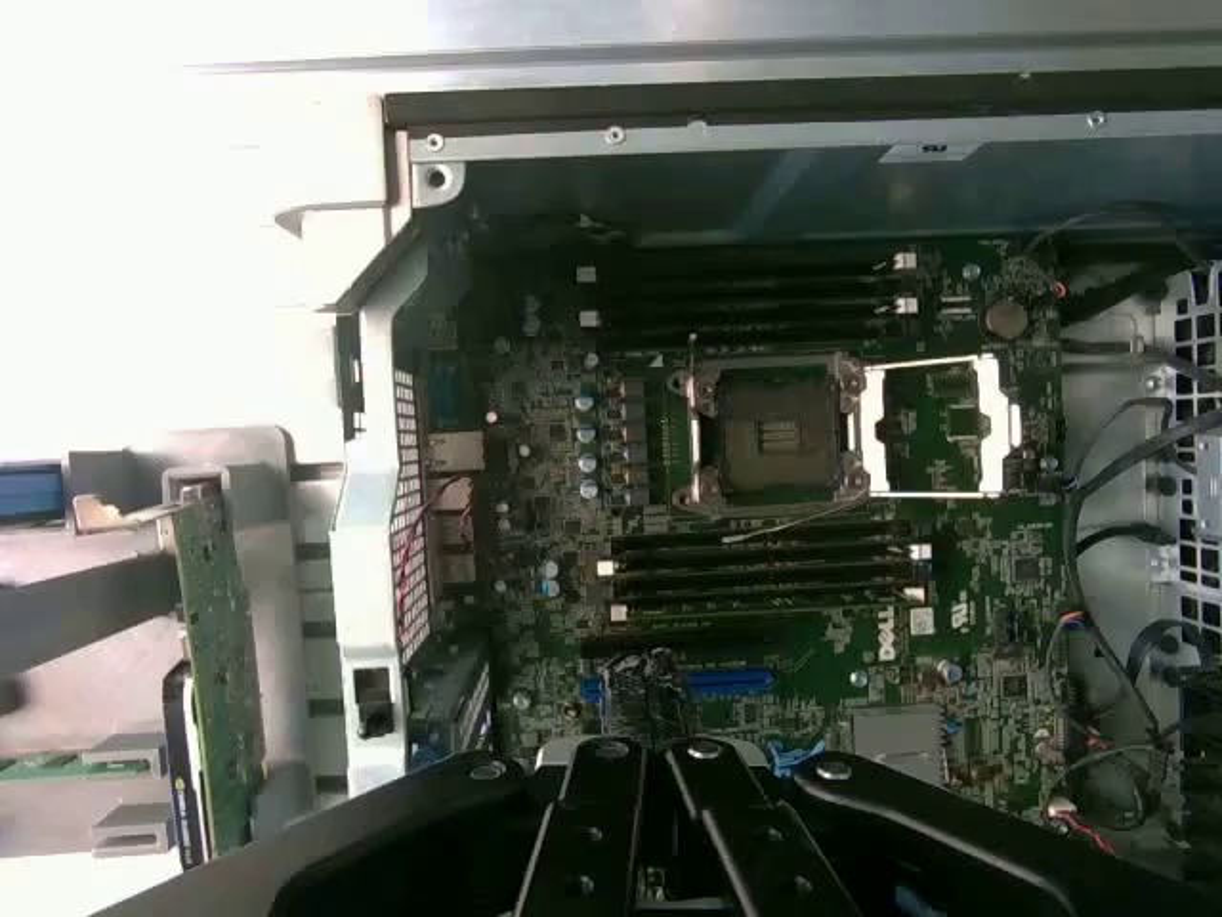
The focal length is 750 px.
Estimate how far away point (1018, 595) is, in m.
0.37
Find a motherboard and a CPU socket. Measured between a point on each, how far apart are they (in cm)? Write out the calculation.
Motherboard: pixel (757, 511), depth ≈ 36.1 cm
CPU socket: pixel (774, 425), depth ≈ 36.0 cm
Gap across the image ≈ 4.2 cm
Depth gap = 36.1 - 36.0 = 0.1 cm
Distance = sqrt(gap across the image^2 + depth gap^2) = sqrt(4.2^2 + 0.1^2) = 4.2 cm
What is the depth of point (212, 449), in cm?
36.7
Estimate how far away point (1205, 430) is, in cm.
30.8
